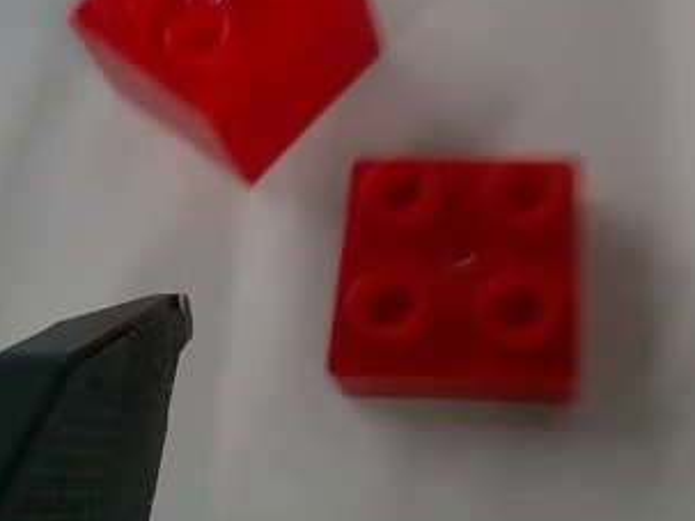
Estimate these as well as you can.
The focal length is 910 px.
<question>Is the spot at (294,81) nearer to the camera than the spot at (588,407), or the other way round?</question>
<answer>the spot at (588,407)</answer>
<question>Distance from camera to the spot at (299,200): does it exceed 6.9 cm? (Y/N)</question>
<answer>Y</answer>
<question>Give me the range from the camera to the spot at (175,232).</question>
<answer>about 14.3 cm</answer>
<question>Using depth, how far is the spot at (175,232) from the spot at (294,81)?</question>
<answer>about 3.0 cm</answer>
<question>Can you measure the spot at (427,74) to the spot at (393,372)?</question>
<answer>about 5.6 cm</answer>
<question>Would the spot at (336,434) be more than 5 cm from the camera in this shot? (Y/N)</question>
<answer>Y</answer>
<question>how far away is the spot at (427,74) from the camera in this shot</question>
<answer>about 14.7 cm</answer>
